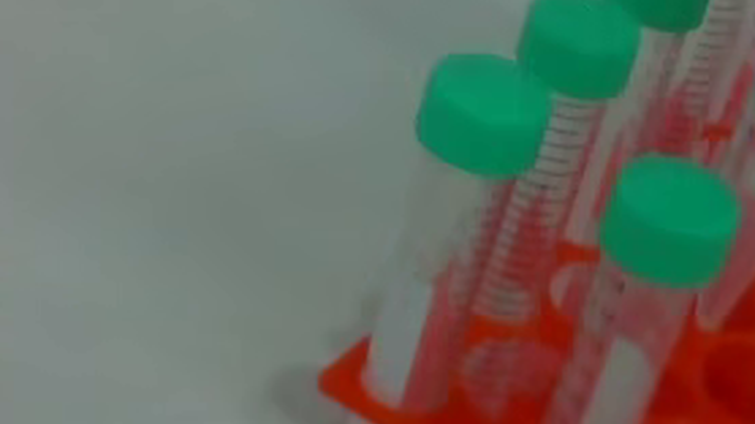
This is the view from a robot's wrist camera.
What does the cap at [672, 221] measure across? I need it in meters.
0.020 m
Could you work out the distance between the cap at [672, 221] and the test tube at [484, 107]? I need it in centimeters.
3.5 cm
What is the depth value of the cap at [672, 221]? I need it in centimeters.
25.2 cm
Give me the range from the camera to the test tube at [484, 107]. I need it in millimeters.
261 mm
